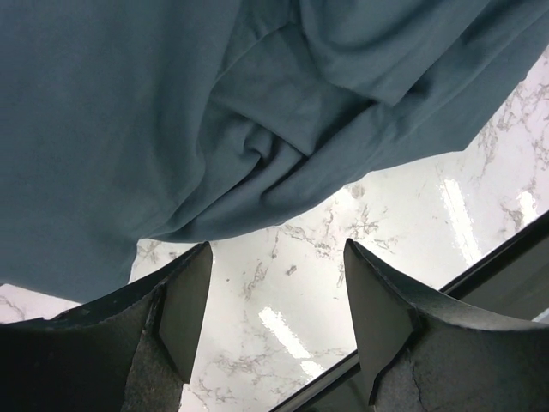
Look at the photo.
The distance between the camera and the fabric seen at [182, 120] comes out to 210 mm.
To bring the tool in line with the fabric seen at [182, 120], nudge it left.
